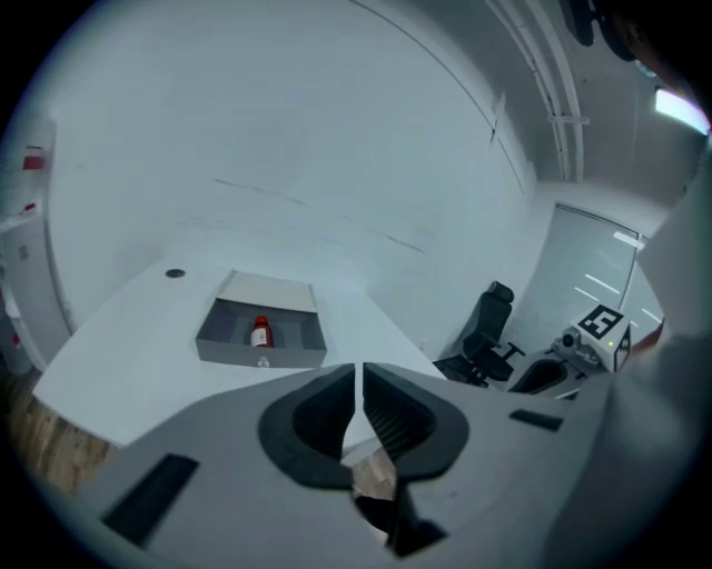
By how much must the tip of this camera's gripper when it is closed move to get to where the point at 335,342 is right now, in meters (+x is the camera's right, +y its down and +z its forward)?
(-0.061, 0.082, 0.261)

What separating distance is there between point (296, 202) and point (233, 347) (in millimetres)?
463

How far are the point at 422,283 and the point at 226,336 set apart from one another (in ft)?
2.991

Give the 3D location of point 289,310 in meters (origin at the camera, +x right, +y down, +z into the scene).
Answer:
(-0.140, 0.055, 0.326)

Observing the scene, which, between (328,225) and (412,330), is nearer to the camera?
(328,225)

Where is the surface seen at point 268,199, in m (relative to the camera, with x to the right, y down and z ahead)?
(-0.280, -0.264, 0.455)

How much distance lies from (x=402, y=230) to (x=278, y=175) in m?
0.530

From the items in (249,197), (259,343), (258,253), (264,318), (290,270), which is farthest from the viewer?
(290,270)

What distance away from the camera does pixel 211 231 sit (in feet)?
1.350

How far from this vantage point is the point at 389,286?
32.52 inches

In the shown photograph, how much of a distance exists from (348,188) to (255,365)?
58.2 cm

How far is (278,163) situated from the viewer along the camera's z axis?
0.421 meters

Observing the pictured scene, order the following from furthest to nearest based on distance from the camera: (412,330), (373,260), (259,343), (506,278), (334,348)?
(506,278) > (412,330) > (373,260) > (334,348) > (259,343)

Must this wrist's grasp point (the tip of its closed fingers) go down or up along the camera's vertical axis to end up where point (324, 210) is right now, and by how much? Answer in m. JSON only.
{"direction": "up", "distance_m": 0.308}

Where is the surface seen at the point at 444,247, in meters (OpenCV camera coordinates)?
(0.484, -0.207, 0.876)

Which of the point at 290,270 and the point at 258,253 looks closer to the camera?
the point at 258,253

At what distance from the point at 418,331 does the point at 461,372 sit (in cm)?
98.6

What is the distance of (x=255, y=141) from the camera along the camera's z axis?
360mm

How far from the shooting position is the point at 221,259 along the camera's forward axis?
1.502 feet

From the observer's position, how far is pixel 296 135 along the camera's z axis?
0.401 meters

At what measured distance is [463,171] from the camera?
2.347ft

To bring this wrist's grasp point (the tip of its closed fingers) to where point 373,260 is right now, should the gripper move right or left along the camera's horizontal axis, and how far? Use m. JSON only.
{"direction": "right", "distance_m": 0.055}

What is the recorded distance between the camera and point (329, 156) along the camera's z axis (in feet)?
1.551

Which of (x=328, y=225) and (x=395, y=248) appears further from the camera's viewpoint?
(x=395, y=248)

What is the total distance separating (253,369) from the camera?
22.4 cm

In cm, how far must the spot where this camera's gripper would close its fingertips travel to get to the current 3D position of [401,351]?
37.3

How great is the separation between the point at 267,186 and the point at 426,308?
3.471ft
